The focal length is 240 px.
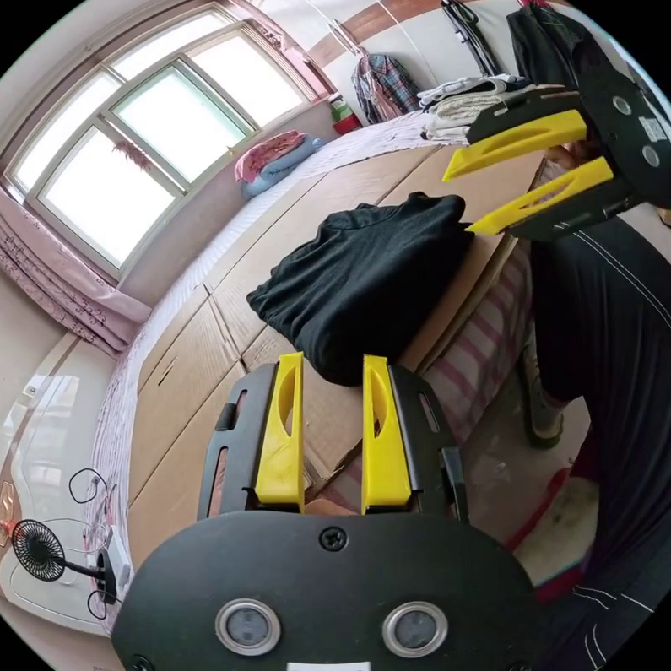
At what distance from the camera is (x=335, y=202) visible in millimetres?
1169

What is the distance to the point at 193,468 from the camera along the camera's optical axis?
584mm

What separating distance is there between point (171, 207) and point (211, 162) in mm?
1196

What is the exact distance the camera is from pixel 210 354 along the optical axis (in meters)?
0.960

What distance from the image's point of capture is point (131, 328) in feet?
10.205

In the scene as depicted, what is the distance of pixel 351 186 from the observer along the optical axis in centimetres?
119.0

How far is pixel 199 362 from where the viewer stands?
988 mm

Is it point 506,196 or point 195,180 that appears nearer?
point 506,196

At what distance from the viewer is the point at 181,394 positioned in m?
0.926

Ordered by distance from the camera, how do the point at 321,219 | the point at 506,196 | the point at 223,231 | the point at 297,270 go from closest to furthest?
the point at 506,196 → the point at 297,270 → the point at 321,219 → the point at 223,231

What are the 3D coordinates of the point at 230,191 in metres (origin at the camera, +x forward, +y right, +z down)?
(3.654, -1.849, -2.659)

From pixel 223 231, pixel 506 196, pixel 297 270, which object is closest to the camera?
pixel 506 196

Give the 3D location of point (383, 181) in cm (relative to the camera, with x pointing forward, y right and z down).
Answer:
(100.2, 23.2, -73.5)

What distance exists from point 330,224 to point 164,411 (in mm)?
1155

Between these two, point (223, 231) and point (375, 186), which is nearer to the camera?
point (375, 186)

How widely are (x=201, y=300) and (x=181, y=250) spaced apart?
2.969 m

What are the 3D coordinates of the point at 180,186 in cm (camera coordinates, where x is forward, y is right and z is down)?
(348.6, -290.6, -294.7)

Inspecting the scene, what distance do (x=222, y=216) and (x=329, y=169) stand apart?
2882 mm

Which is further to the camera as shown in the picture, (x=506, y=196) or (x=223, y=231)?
(x=223, y=231)

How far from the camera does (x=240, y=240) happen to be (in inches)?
74.62

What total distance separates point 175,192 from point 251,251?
12.630 ft

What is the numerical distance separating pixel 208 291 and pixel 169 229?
120.98 inches

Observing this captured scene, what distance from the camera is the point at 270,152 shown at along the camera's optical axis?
9.819ft
